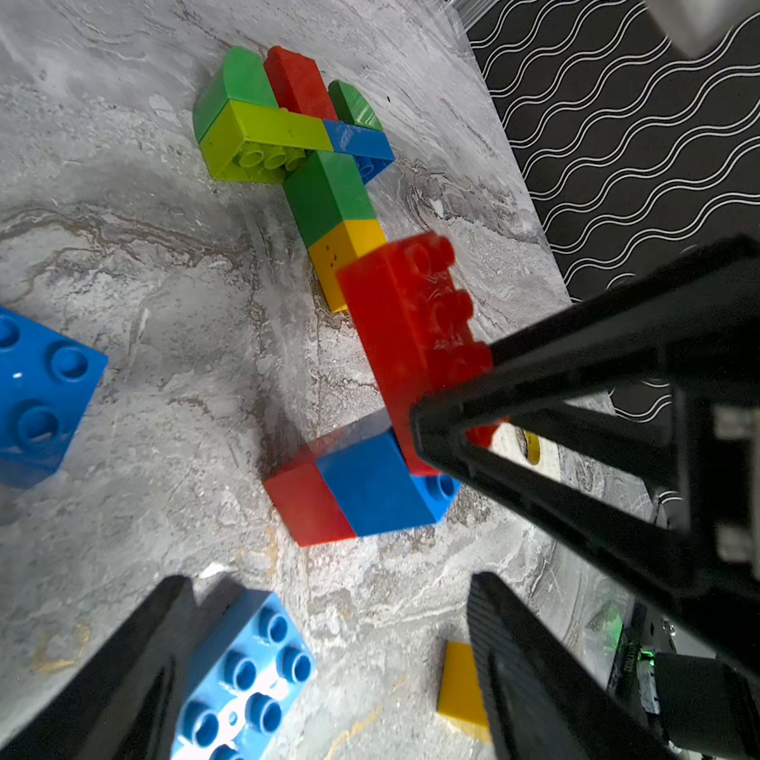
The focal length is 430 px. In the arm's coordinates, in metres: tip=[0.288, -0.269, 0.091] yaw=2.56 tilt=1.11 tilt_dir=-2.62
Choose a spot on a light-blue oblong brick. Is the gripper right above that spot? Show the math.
Light-blue oblong brick: at (244, 672)
Spot straight below the gripper: (182, 596)
Error right in the image ≈ 0.016 m
Error up in the image ≈ -0.021 m
Image right, in the arm's axes = (cos(yaw), sin(yaw)) = (cos(2.56), sin(2.56)) = (-0.836, 0.549)
Image up, in the arm's axes = (-sin(yaw), cos(yaw)) = (-0.549, -0.836)
Move = error right · image right + error up · image up = 0.016 · (-0.836, 0.549) + (-0.021) · (-0.549, -0.836) = (-0.002, 0.026) m
New position = tip + move = (0.288, -0.269) + (-0.002, 0.026) = (0.286, -0.243) m
Length of the move = √((-0.002)² + 0.026²) = 0.026 m
Lined up (within 0.02 m)? 0.026 ≥ 0.02, so no
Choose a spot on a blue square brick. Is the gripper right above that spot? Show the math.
Blue square brick: at (0, 388)
Spot straight below the gripper: (182, 596)
Error right in the image ≈ -0.069 m
Error up in the image ≈ 0.042 m
Image right, in the arm's axes = (cos(yaw), sin(yaw)) = (cos(2.56), sin(2.56)) = (-0.836, 0.549)
Image up, in the arm's axes = (-sin(yaw), cos(yaw)) = (-0.549, -0.836)
Move = error right · image right + error up · image up = -0.069 · (-0.836, 0.549) + 0.042 · (-0.549, -0.836) = (0.035, -0.073) m
New position = tip + move = (0.288, -0.269) + (0.035, -0.073) = (0.323, -0.342) m
Length of the move = √(0.035² + (-0.073)²) = 0.081 m
Lined up (within 0.02 m)? 0.081 ≥ 0.02, so no
